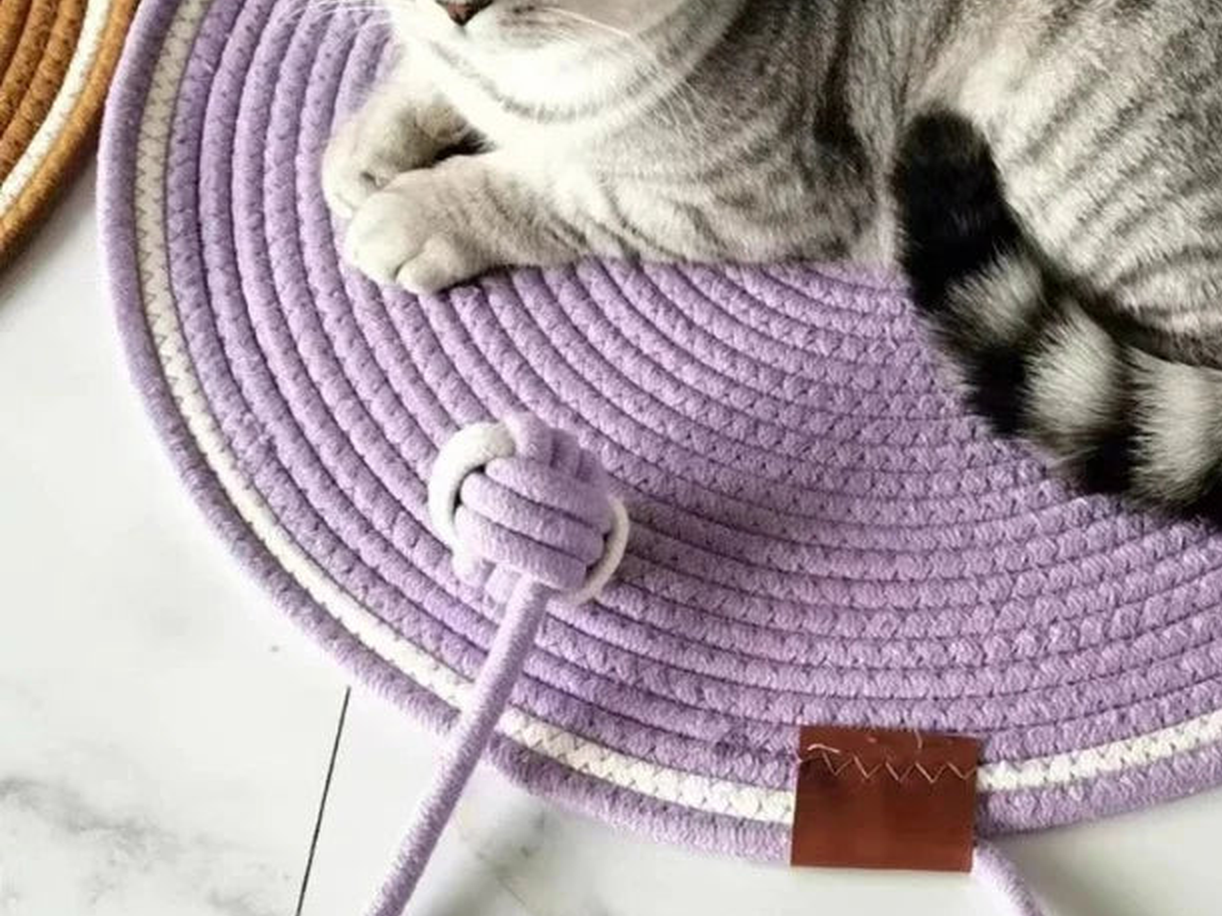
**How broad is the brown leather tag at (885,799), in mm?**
Probably around 47 mm.

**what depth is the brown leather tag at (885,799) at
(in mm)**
Roughly 701 mm.

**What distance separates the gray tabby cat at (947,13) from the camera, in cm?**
73.3 cm, roughly.

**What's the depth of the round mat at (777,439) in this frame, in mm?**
I'd say 760 mm.

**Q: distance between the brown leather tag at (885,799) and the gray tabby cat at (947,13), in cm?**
I'd say 21.2 cm.

